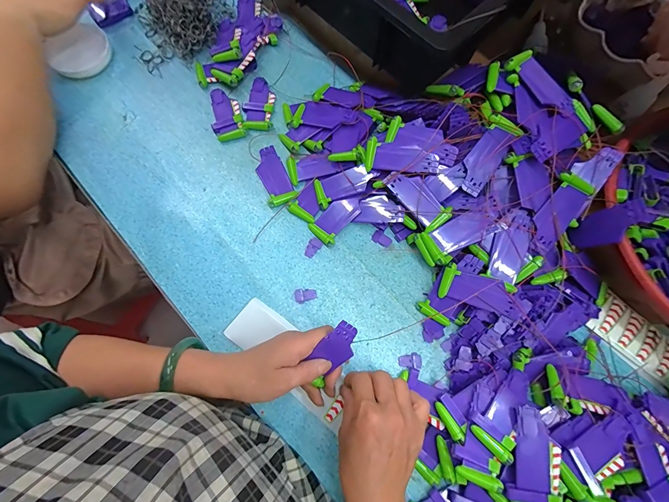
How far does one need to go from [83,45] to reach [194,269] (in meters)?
0.415

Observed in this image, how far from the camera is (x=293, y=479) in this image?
0.975ft

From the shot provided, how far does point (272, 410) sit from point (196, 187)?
30.5 centimetres

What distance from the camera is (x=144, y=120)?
1.484ft

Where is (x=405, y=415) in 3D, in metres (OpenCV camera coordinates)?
(0.068, 0.158, 0.295)

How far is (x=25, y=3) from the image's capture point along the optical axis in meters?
0.383

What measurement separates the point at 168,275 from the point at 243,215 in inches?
4.80

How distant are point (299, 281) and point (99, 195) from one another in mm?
301

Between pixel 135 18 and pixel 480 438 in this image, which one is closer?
pixel 480 438

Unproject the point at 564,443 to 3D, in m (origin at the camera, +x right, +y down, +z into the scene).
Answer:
(0.230, 0.192, 0.307)

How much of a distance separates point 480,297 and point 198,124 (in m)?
0.451

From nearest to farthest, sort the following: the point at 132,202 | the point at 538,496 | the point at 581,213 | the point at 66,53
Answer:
the point at 538,496 < the point at 581,213 < the point at 132,202 < the point at 66,53

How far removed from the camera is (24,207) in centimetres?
40.0

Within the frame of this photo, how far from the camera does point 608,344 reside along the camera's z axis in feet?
1.208

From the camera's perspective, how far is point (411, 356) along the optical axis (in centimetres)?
37.0

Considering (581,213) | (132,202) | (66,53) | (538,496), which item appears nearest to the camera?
(538,496)

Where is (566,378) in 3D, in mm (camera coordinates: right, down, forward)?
(253, 138, 334)

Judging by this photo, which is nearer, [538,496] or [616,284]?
[538,496]

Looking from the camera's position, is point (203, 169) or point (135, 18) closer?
point (203, 169)

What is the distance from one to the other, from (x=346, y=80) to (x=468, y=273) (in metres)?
0.344

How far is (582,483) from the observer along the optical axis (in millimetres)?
290

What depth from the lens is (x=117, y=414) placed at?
8.86 inches

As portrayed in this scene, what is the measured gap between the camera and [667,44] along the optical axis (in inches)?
14.30
